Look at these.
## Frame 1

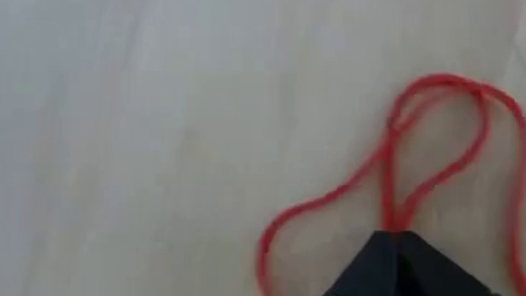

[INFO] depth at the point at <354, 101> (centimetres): 10.9
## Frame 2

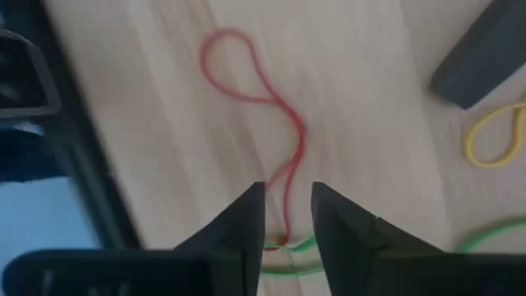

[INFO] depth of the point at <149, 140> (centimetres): 15.9
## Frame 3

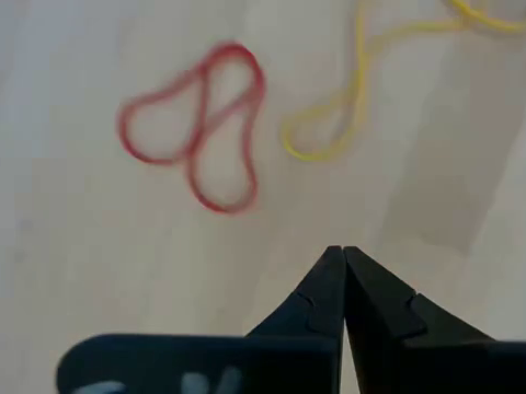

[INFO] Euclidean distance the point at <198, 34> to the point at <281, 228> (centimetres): 9.7
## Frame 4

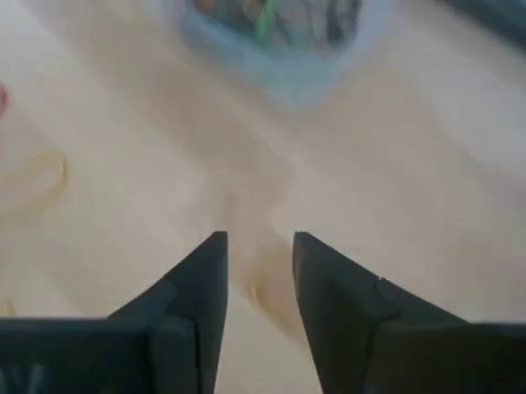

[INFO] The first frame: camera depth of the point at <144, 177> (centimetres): 12.2
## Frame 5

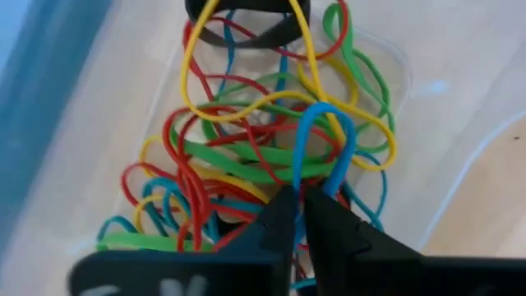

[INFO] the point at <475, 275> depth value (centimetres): 3.4
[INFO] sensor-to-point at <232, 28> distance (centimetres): 12.9
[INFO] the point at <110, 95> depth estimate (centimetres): 14.1
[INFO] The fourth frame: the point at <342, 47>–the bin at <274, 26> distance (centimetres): 5.9
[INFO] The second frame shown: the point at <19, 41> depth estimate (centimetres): 13.9
